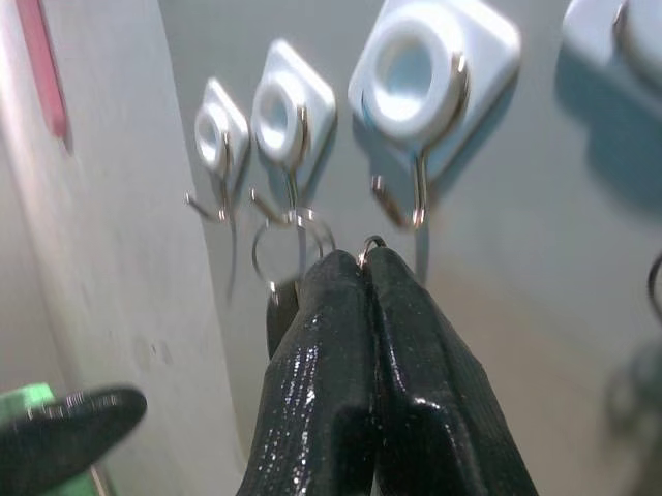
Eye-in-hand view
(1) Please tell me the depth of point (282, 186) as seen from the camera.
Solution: 165 millimetres
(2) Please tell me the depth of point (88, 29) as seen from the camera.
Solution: 350 millimetres
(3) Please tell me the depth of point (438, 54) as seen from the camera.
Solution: 97 millimetres
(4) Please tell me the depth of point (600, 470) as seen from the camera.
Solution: 91 millimetres
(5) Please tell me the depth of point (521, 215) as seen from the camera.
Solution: 95 millimetres
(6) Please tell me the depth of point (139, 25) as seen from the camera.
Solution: 263 millimetres
